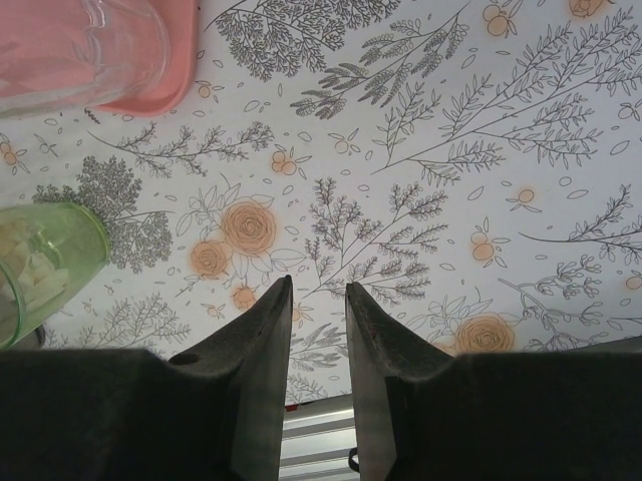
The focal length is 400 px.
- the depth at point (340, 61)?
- Approx. 0.231 metres.
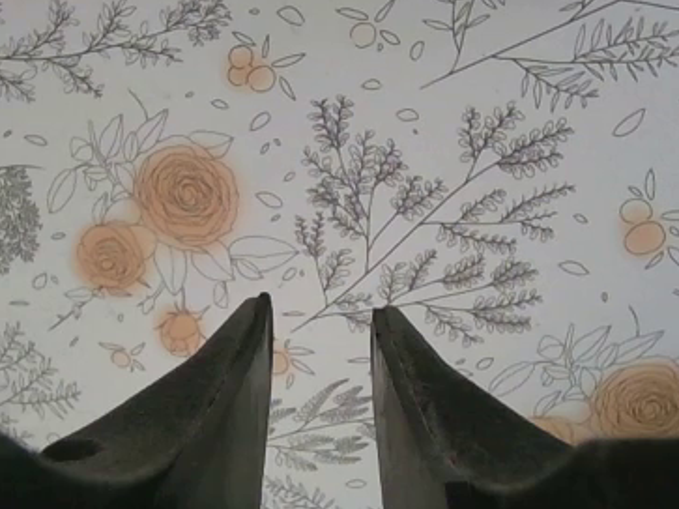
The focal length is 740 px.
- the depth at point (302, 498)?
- Approx. 0.306 metres.
